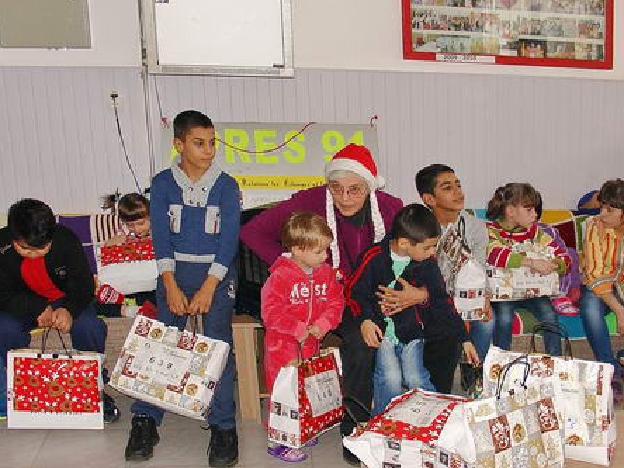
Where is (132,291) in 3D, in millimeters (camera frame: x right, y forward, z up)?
(-825, 3091, -265)

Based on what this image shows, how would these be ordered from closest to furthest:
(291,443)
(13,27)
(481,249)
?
1. (291,443)
2. (481,249)
3. (13,27)

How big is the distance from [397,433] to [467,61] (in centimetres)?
285

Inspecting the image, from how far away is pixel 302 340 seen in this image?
8.60ft

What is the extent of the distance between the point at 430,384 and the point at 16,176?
2638 mm

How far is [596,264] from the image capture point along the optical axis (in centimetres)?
318

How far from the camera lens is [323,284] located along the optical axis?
8.73 feet

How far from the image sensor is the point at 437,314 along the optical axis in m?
2.67

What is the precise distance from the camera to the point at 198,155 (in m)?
2.66

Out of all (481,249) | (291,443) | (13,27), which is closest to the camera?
(291,443)

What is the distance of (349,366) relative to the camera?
105 inches

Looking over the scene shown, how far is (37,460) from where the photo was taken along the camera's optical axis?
269 centimetres

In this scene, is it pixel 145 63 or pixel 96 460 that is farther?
pixel 145 63

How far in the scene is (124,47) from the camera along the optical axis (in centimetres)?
381

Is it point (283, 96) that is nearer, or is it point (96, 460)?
point (96, 460)

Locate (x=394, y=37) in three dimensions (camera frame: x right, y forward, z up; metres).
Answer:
(0.49, 4.03, 1.17)

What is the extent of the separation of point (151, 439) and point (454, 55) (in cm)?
277

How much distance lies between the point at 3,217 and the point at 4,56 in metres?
0.95

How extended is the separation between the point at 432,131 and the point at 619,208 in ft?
4.28

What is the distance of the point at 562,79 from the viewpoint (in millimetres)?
4184

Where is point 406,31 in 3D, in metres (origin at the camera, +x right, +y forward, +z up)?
(0.56, 4.00, 1.20)

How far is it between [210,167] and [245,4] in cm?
144

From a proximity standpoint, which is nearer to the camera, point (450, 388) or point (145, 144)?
point (450, 388)
